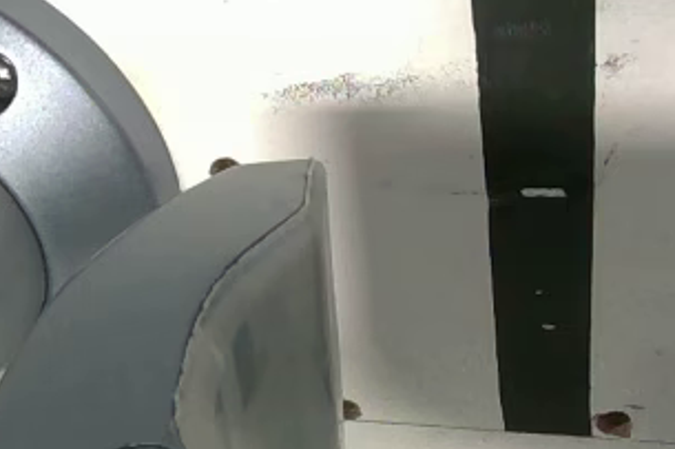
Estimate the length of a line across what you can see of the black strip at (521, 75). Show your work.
Real span: about 1.9 cm
Edges: (480, 76), (595, 75)
Span in the image = sqrt((595 - 480)^2 + (76 - 75)^2) = 115 px
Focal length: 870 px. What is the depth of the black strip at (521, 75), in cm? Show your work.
Depth = focal length * real span / span in the image = 870 * 1.9 / 115 = 14.4 cm
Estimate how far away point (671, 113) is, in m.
0.149
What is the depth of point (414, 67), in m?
0.155
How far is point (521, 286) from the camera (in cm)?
18.0
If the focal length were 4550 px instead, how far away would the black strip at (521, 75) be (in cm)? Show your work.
Depth = focal length * real span / span in the image = 4550 * 1.9 / 115 = 75.2 cm
